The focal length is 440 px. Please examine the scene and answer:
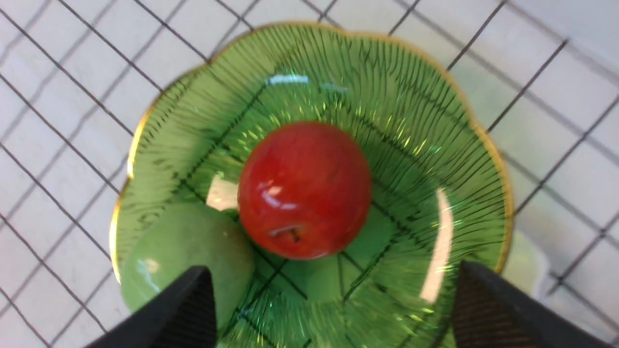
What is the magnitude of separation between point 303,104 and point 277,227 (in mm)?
95

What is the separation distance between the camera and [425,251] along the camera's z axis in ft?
0.867

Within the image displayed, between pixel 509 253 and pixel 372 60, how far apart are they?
138mm

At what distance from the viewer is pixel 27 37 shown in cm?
32.4

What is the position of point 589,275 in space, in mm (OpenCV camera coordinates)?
(167, 57, 261)

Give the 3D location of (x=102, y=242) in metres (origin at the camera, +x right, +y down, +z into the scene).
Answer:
(-0.144, 0.045, 0.308)

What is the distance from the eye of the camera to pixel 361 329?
0.888 feet

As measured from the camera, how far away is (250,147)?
0.283 m

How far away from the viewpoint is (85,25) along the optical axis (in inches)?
12.58

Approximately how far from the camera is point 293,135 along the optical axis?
235 mm

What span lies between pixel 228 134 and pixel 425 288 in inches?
6.12

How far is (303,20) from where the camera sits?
0.975 feet

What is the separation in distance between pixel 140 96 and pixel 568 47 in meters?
0.282

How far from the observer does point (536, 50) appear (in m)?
0.275

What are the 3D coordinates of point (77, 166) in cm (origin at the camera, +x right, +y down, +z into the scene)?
(-16.5, -0.9, 31.4)

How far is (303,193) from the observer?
0.220 metres

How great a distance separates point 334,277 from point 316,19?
17.1 centimetres

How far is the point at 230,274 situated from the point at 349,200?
0.075m
